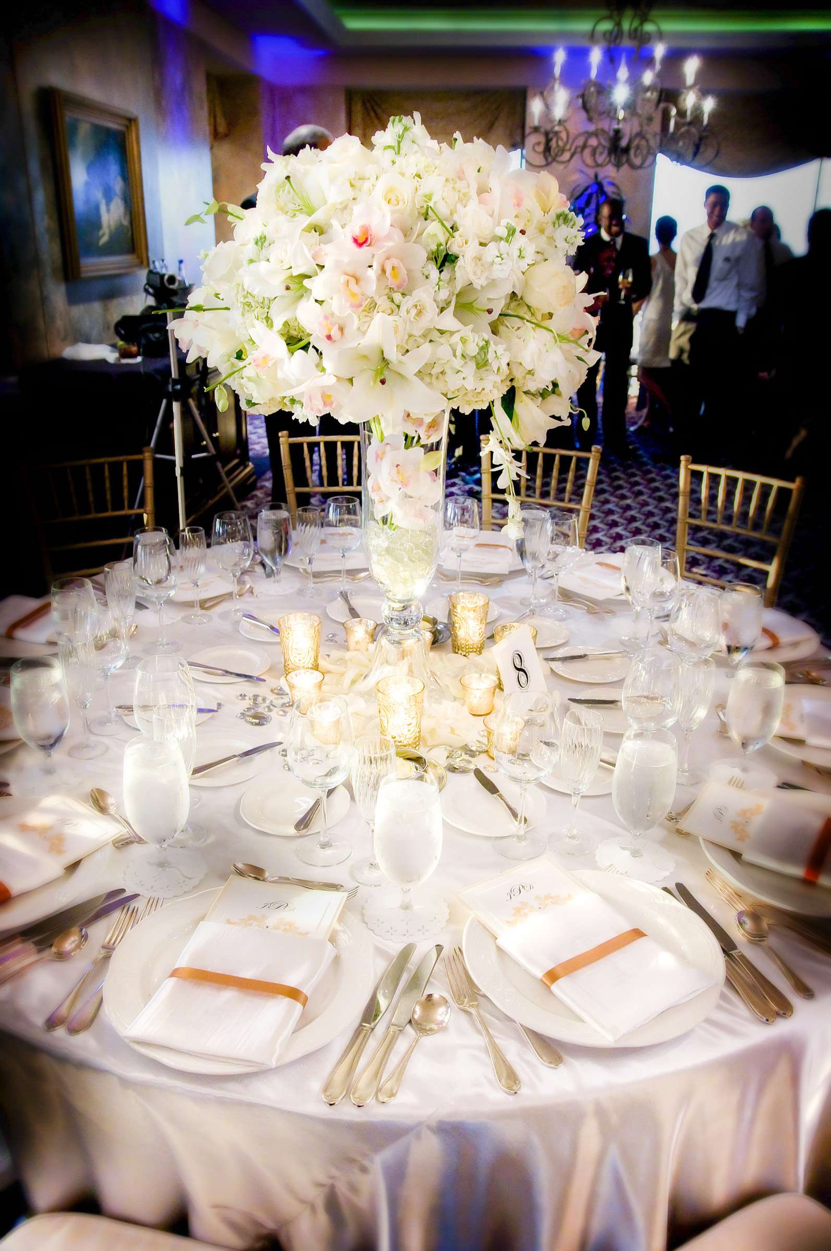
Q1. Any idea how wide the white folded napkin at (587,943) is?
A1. It's about 10.9 centimetres across.

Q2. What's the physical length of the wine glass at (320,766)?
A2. It measures roughly 20.2 centimetres.

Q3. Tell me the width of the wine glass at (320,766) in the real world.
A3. About 7.4 centimetres.

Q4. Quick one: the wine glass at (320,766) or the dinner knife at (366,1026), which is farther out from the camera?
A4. The wine glass is further away.

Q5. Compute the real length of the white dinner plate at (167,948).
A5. I'd say 26.6 centimetres.

